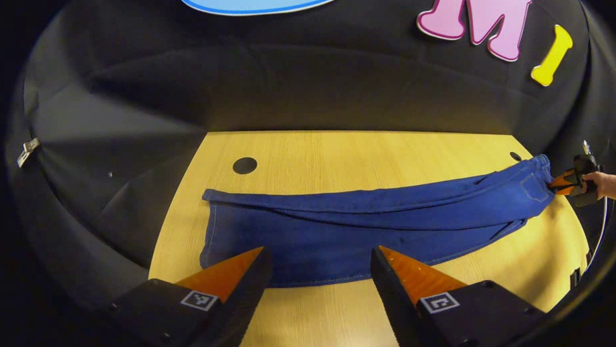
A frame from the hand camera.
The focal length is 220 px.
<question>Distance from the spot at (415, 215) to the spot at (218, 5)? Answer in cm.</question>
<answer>51.8 cm</answer>
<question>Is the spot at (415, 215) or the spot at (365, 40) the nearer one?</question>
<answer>the spot at (365, 40)</answer>
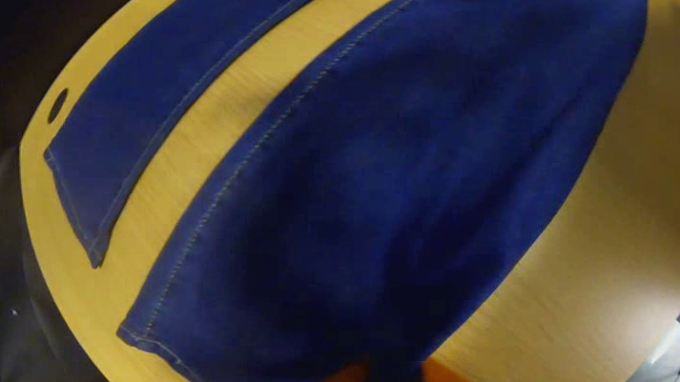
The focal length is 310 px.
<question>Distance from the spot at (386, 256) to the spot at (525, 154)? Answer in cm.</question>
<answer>7.2 cm</answer>
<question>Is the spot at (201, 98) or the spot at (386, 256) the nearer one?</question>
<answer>the spot at (386, 256)</answer>
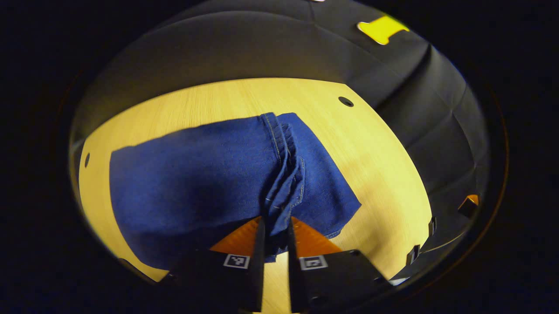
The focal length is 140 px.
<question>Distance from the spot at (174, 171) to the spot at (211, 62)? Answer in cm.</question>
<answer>23.3 cm</answer>
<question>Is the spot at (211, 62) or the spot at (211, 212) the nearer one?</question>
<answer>the spot at (211, 212)</answer>
